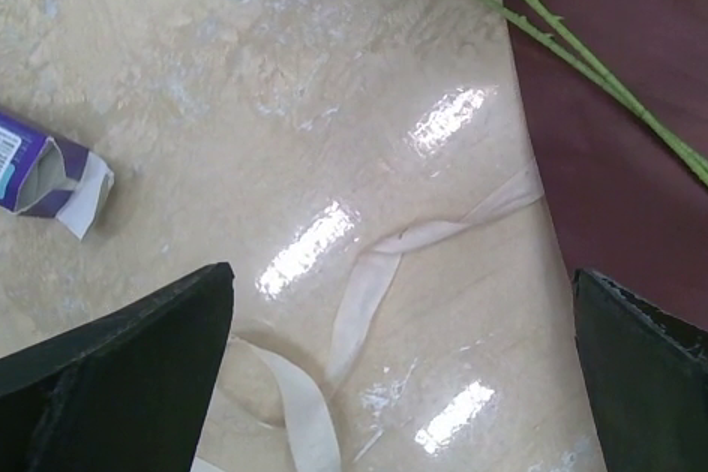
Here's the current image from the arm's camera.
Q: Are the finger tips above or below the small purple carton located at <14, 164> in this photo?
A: below
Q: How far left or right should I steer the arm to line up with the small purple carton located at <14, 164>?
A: left: 21.9cm
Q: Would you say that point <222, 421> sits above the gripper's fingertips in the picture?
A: no
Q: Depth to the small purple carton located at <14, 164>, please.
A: 31.5cm
